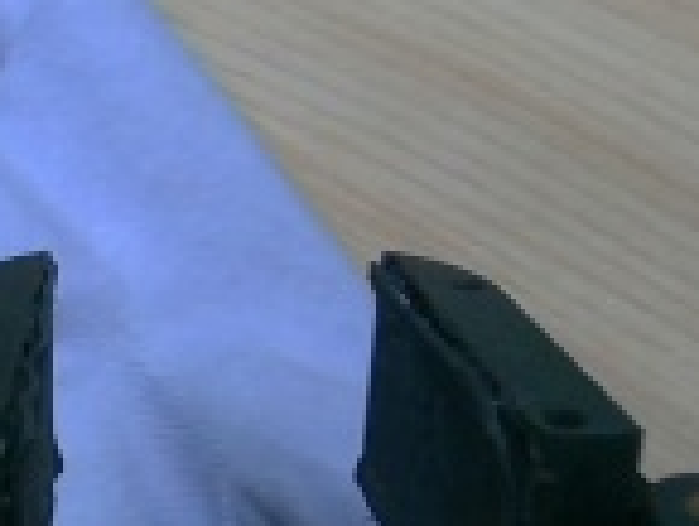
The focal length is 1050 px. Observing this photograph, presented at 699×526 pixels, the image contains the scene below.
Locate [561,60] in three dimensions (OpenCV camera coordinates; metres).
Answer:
(0.037, -0.036, 0.201)

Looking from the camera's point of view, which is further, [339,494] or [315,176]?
[315,176]

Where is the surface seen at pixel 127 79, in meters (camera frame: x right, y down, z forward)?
(-0.037, -0.030, 0.170)

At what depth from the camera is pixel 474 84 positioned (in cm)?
19.5

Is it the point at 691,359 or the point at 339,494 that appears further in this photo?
the point at 691,359

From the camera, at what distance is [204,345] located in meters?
0.15

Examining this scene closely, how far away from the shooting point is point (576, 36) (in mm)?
204

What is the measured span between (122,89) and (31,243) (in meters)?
0.03

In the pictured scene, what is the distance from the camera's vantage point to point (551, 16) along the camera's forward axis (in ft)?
0.68

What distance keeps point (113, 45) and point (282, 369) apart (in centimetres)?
6.3

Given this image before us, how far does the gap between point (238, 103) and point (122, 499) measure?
0.07 meters

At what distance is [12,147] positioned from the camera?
0.16 m

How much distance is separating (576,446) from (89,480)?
0.09 meters

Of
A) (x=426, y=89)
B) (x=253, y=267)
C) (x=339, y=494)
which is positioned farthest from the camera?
(x=426, y=89)

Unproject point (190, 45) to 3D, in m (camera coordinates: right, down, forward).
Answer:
(-0.029, -0.039, 0.189)

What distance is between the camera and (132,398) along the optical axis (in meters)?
0.15

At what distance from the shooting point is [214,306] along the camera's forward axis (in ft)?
0.51

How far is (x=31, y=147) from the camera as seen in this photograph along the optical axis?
0.16 metres

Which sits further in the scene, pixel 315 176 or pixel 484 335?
pixel 315 176

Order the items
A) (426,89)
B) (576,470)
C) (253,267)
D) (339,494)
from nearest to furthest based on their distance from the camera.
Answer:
(576,470) → (339,494) → (253,267) → (426,89)

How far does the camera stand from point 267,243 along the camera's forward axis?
0.16 metres

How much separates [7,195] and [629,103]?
0.359 feet
